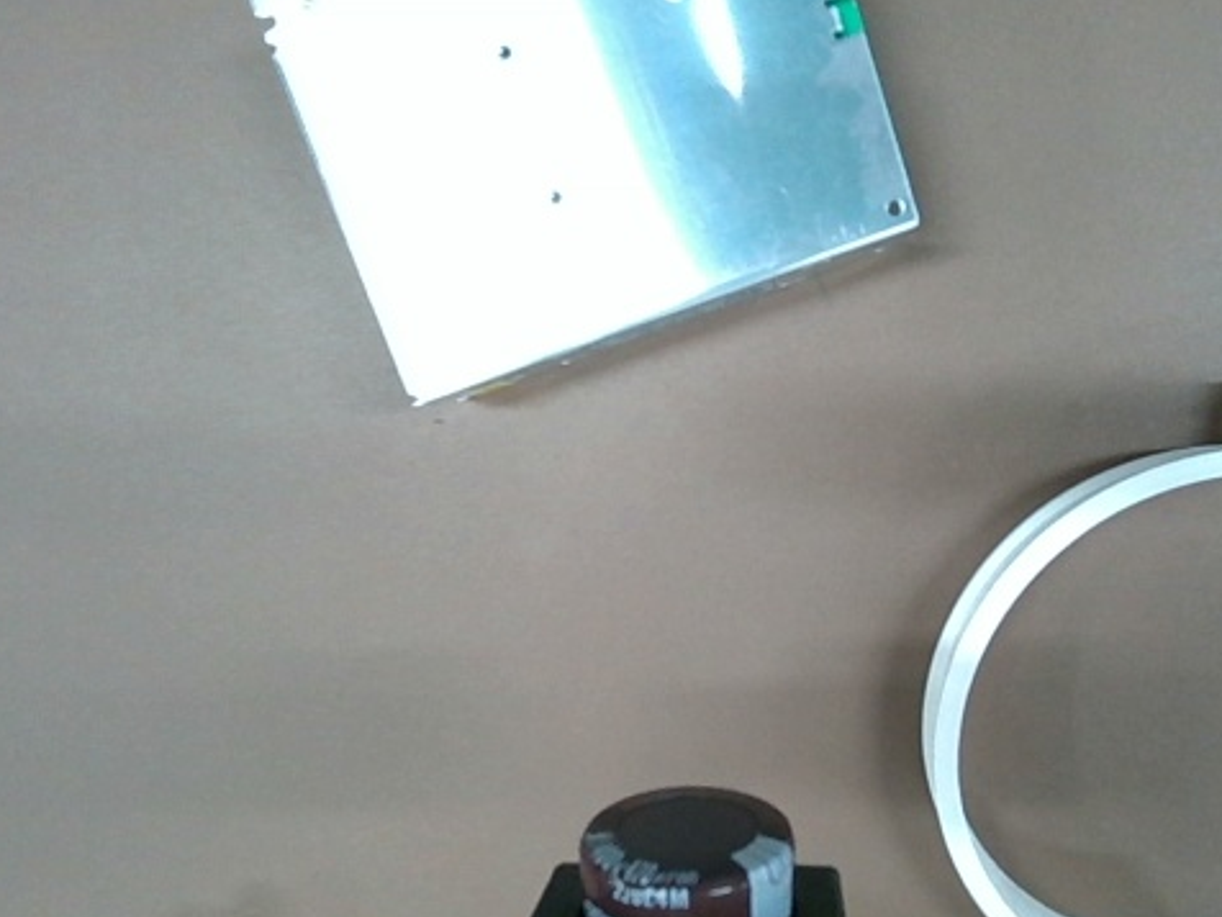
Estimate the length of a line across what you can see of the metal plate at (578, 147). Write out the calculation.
Real size ≈ 13.0 cm
Edge pixels: (332, 200), (858, 10)
Size in pixels = √((858 - 332)² + (200 - 10)²) = 559 px
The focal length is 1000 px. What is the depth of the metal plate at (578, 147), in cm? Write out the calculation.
Distance from the camera = focal length · real size / size in pixels = 1000 · 13.0 / 559 = 23.3 cm
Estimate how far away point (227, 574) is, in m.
0.30
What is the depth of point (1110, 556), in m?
0.28
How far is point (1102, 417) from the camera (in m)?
0.28
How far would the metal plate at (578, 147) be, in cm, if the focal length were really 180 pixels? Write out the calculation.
Distance from the camera = focal length · real size / size in pixels = 180 · 13.0 / 559 = 4.2 cm
